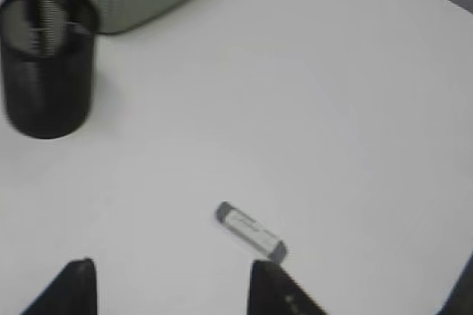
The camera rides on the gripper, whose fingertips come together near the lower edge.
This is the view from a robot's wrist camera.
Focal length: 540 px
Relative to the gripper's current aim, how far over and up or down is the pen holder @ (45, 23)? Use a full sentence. For a straight-on approach to the pen holder @ (45, 23), shift the end effector 9.9 cm left and 1.5 cm up.
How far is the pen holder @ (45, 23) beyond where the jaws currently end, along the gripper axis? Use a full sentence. The along-axis distance from the fingertips to the pen holder @ (45, 23) works out to 35.7 cm.
